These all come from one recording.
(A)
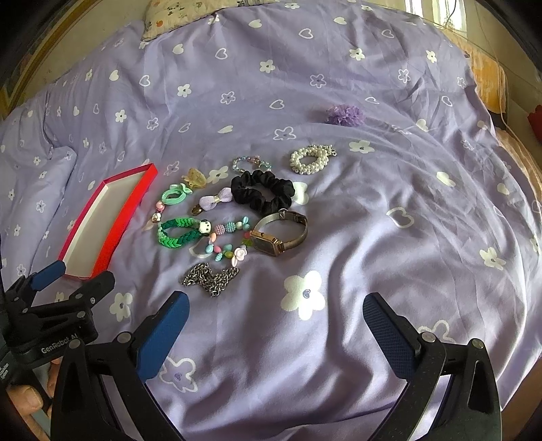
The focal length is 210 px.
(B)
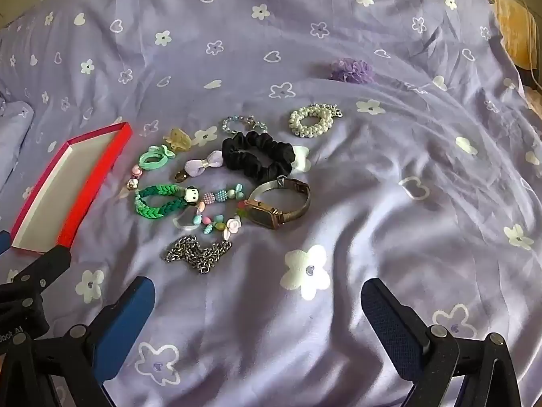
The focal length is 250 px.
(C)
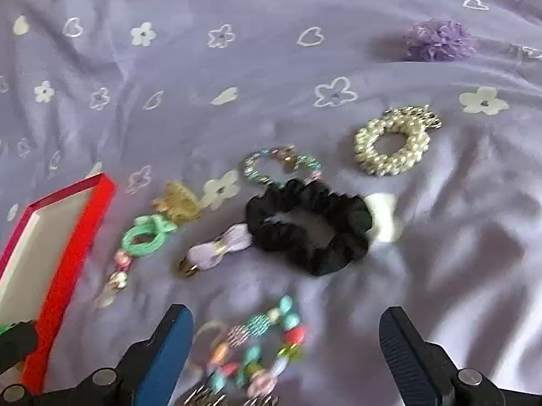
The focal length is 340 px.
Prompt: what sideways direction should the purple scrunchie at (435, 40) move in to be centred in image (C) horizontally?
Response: left

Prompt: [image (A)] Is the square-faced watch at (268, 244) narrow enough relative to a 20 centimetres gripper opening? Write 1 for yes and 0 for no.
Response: 1

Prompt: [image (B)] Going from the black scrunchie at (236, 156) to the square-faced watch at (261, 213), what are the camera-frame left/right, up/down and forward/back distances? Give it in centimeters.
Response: right 2.7 centimetres; down 6.4 centimetres; back 5.5 centimetres

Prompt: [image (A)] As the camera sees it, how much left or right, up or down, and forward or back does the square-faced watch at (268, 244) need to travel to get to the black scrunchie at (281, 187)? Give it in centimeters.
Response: right 1.5 centimetres; up 6.8 centimetres; forward 4.6 centimetres

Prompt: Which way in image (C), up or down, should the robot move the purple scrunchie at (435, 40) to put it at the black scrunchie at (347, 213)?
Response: down

